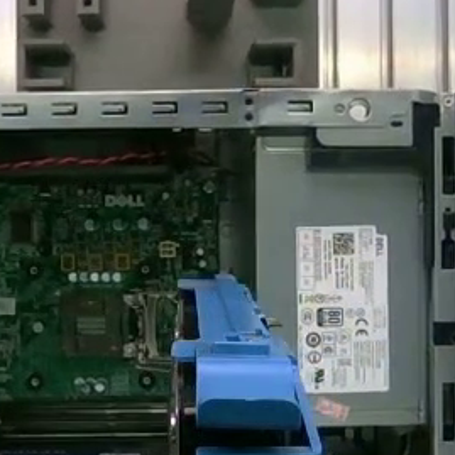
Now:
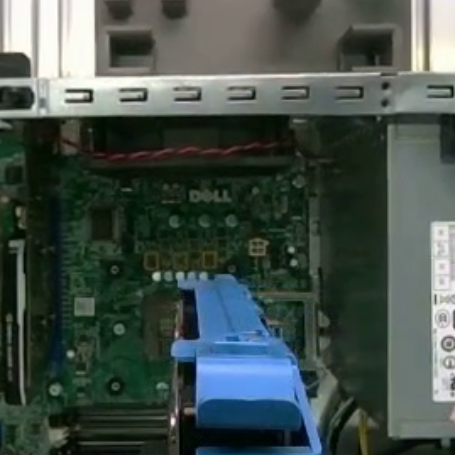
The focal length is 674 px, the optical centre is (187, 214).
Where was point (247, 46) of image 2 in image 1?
[162, 58]
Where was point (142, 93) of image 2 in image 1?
[23, 108]
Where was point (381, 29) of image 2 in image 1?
[283, 43]
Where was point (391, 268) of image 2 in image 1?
[260, 269]
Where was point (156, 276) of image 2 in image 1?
[72, 277]
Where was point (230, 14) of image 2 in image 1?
[146, 27]
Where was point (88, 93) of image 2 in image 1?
out of view
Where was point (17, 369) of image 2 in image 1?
out of view
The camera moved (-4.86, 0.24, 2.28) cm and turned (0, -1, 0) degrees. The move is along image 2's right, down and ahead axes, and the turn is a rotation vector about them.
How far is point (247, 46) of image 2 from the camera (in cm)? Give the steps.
In image 1: (162, 58)
Lens distortion: small
With the camera's turn undone = (162, 58) rotated by (0, 1, 0) degrees = (174, 58)
Parallax in x = 174 - 247 = -73 px
Pixels from centre = 174 - 187 = -13 px
Depth = (focal length × move right - pixels from centre × move ahead) / parallax = (674 × (-4.86) - (-13) × 2.28) / (-73) = (-3275.64 - (-29.64)) / (-73) = -3246 / (-73) = 44.5 cm
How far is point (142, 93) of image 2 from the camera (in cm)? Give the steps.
In image 1: (23, 108)
Lens distortion: small
With the camera's turn undone = (23, 108) rotated by (0, 1, 0) degrees = (35, 108)
Parallax in x = 35 - 142 = -107 px
Pixels from centre = 35 - 187 = -152 px
Depth = (focal length × move right - pixels from centre × move ahead) / parallax = (674 × (-4.86) - (-152) × 2.28) / (-107) = (-3275.64 - (-346.56)) / (-107) = -2929.08 / (-107) = 27.4 cm
